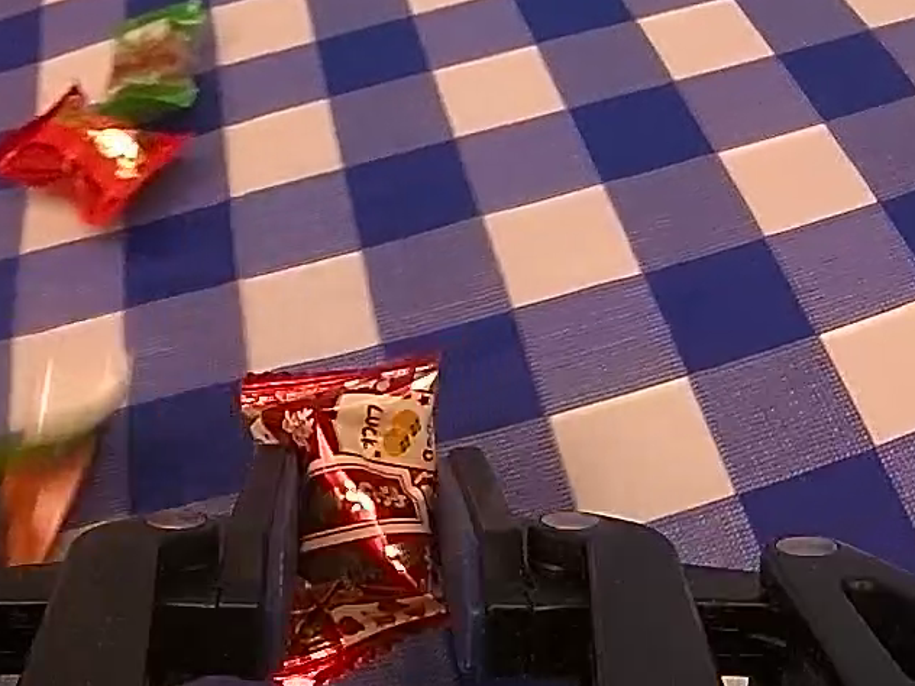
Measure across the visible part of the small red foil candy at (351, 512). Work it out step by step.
True span ≈ 4.0 cm
Opposite edges: (337, 371), (367, 662)
Span in the image = √((367 - 337)² + (662 - 371)²) = 293 px
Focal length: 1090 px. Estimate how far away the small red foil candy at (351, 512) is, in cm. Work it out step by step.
Distance from the camera = focal length · true span / span in the image = 1090 · 4.0 / 293 = 14.9 cm
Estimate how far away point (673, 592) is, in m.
0.08
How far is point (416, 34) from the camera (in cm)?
29.4
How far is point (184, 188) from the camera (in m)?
0.27
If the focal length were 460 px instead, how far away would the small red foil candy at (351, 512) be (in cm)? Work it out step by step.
Distance from the camera = focal length · true span / span in the image = 460 · 4.0 / 293 = 6.3 cm
